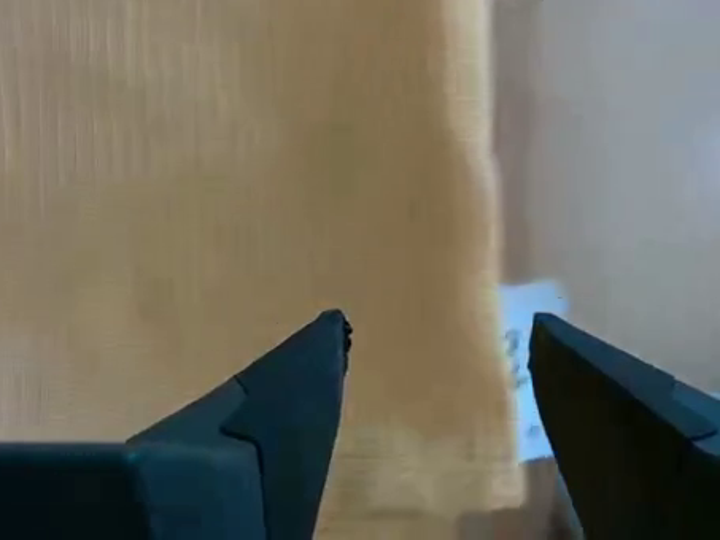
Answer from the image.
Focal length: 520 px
- Swinging the camera right or left: which one points it more at the cloth at pixel (194, 172)?
A. left B. right
- A. left
- If I poke the cloth at pixel (194, 172) on its left side, will it slide toward the centre of the photo?
A. no B. yes
- B. yes
- To make the centring error on the white label at pixel (526, 299) worse, should the camera be rotated left or right?
A. left B. right
- A. left
- If you kept only the pixel columns with index below width / 2, would the white label at pixel (526, 299) still be visible?
A. no B. yes
- A. no
